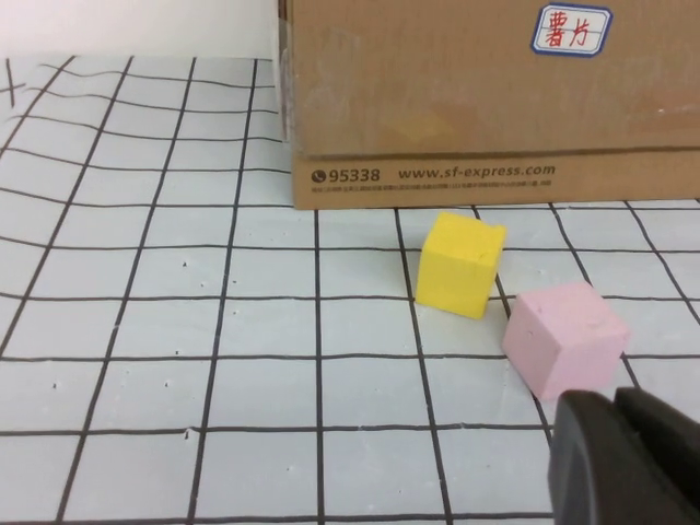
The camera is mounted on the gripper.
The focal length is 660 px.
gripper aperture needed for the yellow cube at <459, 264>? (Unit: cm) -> 3.5 centimeters.
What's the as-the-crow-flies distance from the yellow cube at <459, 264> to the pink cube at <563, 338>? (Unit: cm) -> 5.9 centimeters.
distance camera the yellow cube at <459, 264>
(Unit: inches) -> 12.1 inches.
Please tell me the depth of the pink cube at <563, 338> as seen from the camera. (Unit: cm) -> 27.0 centimeters.
